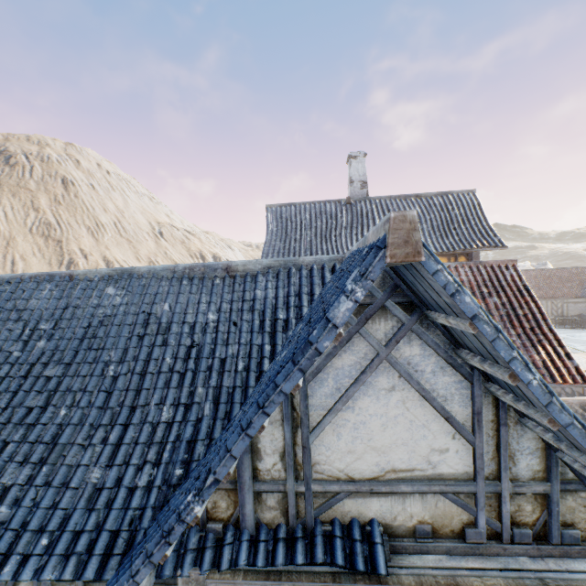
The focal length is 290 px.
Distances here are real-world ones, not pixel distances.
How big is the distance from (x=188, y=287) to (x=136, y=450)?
2470 mm

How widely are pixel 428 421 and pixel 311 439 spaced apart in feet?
3.67

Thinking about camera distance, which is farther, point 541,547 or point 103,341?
point 103,341

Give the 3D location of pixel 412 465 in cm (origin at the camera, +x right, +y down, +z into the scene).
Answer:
(114, 165, 279)

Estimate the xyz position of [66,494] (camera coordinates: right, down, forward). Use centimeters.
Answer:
(-250, 223, 324)

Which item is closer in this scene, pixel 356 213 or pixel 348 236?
pixel 348 236

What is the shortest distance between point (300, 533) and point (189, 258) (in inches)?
2816

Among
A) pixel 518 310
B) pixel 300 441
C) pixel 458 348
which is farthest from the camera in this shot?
pixel 518 310

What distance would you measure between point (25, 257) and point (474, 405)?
64.3 metres

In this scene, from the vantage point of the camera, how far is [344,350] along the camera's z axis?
2.80m

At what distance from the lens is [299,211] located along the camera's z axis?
1457cm

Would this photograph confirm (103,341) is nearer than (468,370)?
No

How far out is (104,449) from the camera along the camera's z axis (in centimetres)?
354

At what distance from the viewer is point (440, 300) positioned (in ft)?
6.97

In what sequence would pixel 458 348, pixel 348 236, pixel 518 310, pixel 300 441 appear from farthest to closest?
pixel 348 236 > pixel 518 310 > pixel 300 441 > pixel 458 348

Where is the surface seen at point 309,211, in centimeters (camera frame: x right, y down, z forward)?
(84, -401, 1448)

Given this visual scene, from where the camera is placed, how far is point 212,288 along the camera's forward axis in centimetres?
489

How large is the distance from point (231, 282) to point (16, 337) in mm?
3505

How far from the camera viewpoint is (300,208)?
1466cm

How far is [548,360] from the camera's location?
722cm

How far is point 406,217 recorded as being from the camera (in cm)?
186

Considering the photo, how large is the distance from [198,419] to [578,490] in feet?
13.0

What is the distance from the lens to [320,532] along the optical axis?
2.81m
